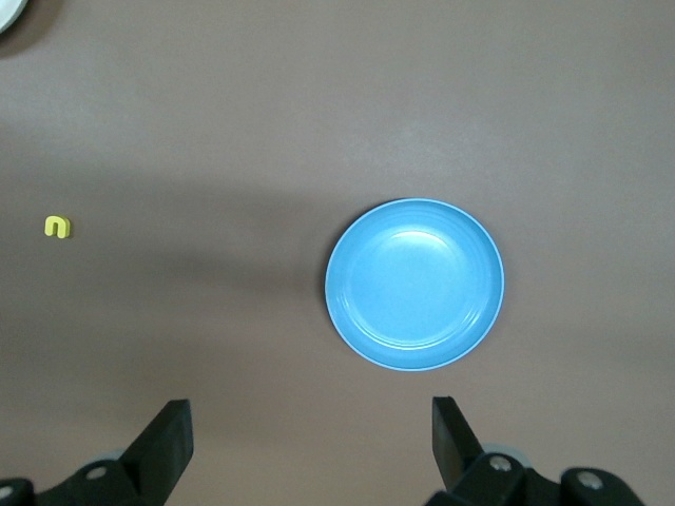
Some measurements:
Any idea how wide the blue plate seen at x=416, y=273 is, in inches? I'd put it at 7.8 in.
